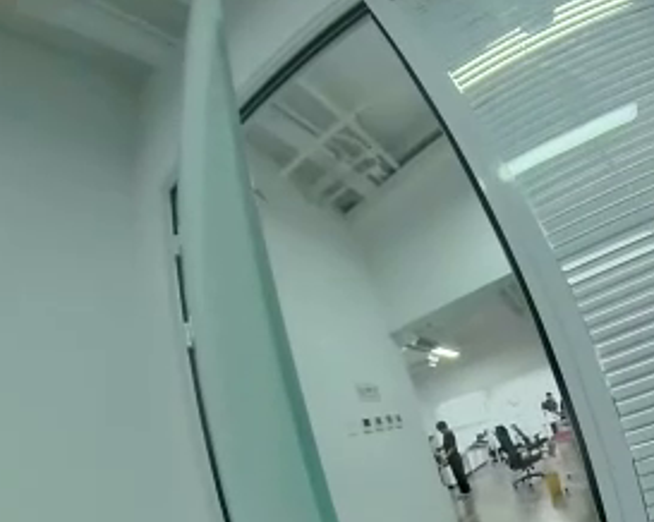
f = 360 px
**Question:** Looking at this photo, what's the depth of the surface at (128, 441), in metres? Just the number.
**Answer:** 0.995

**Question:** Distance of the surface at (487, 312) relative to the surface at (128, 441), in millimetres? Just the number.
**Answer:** 3589

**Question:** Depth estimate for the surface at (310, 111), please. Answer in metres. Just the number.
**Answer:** 2.503

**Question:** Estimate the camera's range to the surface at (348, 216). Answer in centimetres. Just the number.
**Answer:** 334.5

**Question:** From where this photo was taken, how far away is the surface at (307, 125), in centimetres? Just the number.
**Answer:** 250.1

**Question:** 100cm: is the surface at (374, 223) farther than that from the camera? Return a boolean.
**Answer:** True

